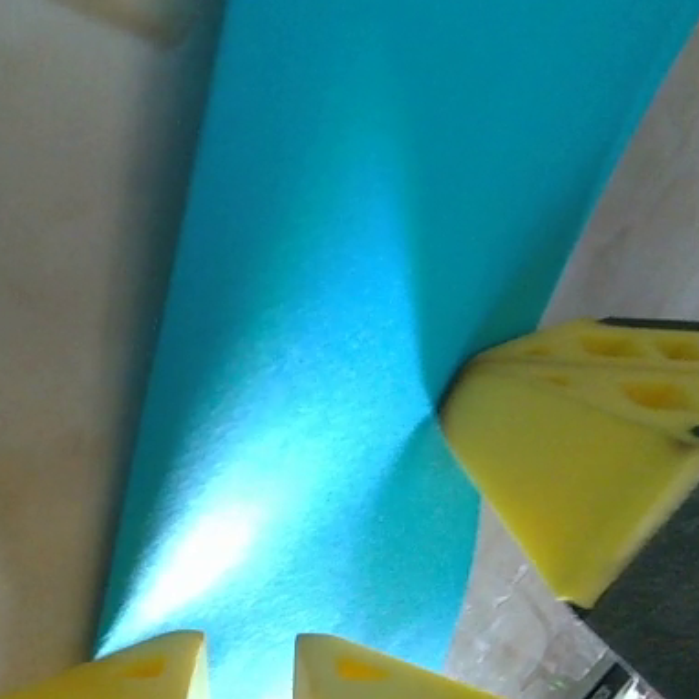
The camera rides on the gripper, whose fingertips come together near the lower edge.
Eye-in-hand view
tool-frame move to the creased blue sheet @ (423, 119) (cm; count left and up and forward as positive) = [-2.2, 6.5, 2.9]
